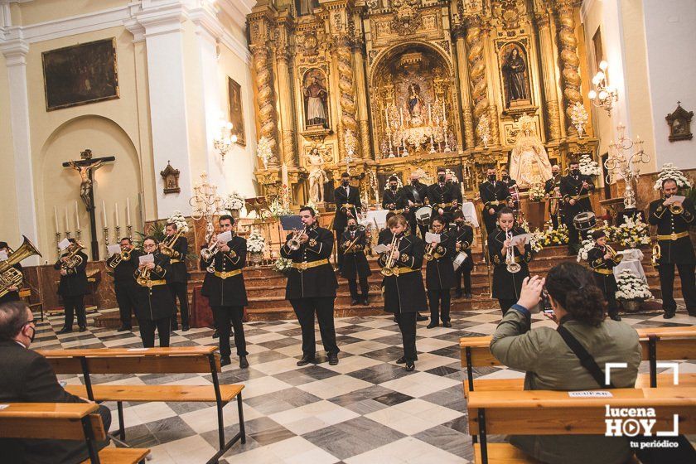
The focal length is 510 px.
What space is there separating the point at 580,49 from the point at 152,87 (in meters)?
12.5

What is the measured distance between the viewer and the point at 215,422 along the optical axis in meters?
4.44

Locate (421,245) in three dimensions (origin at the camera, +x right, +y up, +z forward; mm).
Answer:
(882, -164, 6109)

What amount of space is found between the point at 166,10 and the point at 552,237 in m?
10.9

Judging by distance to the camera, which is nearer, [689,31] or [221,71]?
[689,31]

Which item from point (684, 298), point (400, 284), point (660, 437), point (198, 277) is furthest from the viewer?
point (198, 277)

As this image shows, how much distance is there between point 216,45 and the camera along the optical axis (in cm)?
1458

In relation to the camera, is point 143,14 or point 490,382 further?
point 143,14

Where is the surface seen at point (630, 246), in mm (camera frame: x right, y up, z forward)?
(5224, -268, 9375)

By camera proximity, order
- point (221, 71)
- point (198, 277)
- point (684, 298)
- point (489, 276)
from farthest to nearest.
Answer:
1. point (221, 71)
2. point (198, 277)
3. point (489, 276)
4. point (684, 298)

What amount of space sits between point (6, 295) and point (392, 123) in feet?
39.9

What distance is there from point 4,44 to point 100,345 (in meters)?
10.5

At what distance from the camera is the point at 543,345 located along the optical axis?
236 centimetres

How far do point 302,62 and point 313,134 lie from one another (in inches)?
102

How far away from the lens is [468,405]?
87.2 inches

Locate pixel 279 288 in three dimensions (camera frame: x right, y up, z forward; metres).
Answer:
(-1.45, -1.20, 10.77)

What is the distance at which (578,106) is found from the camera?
14859mm

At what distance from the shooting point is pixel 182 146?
1294 cm

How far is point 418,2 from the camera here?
54.1ft

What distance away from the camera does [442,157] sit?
16.2 metres

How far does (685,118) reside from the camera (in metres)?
10.7

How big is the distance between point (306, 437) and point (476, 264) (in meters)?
7.11

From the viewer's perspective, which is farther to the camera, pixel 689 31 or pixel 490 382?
pixel 689 31
